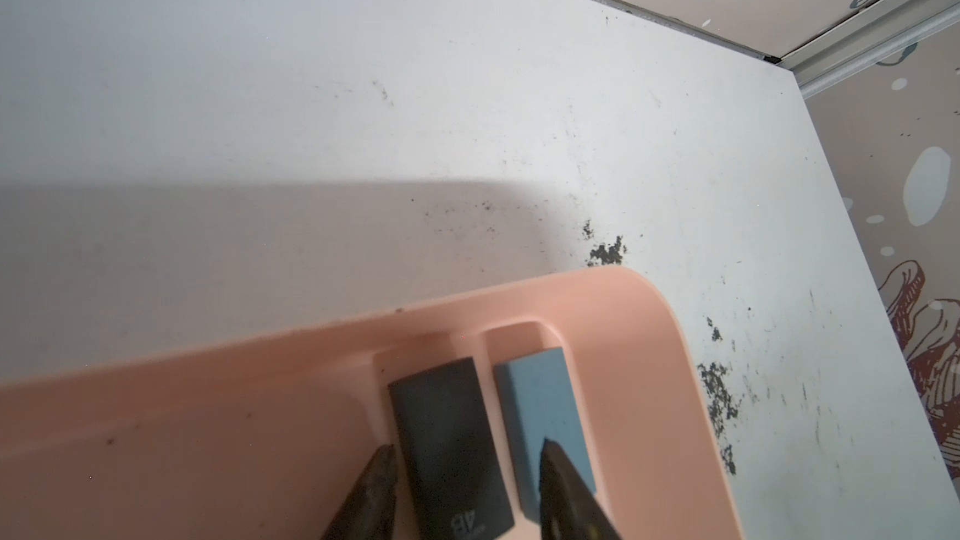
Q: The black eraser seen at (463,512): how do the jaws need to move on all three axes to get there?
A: 0.0 in to the left; 0.6 in down; 0.1 in back
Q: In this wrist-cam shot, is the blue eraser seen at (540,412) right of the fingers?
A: yes
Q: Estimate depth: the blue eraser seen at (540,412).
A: roughly 4.7 in
